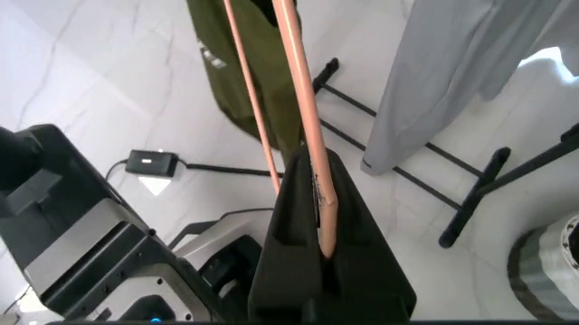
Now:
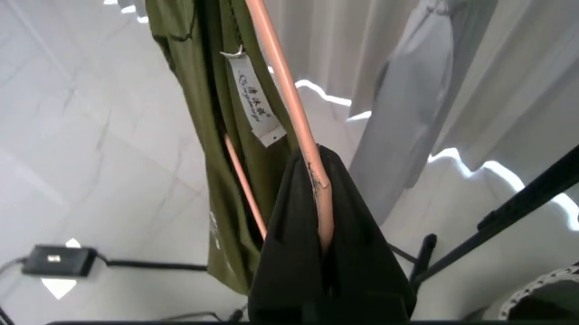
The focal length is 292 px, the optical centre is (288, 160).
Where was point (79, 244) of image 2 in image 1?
[163, 150]
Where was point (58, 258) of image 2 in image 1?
[149, 161]
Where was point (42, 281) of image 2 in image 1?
[139, 178]
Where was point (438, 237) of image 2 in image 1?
[512, 151]
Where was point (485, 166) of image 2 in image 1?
out of view
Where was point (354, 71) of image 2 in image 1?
out of view
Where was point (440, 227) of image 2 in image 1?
[517, 138]
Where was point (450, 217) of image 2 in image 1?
[532, 129]
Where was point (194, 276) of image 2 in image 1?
[258, 180]
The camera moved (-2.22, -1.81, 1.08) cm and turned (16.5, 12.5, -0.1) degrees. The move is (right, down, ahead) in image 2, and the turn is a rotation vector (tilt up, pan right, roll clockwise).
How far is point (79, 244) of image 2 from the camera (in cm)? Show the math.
Same point in image 1: (163, 150)
Lens distortion: small
Without the rotation = (163, 150) rotated by (-16.5, -12.5, 0.1) degrees = (72, 240)
Shift in x = 72 − 79 = -7 px, too small to triangulate
Depth by eye ≈ 105.5 cm
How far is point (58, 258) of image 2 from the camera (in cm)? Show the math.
Same point in image 1: (149, 161)
Lens distortion: too large to triangulate
Depth by eye ≈ 98.8 cm
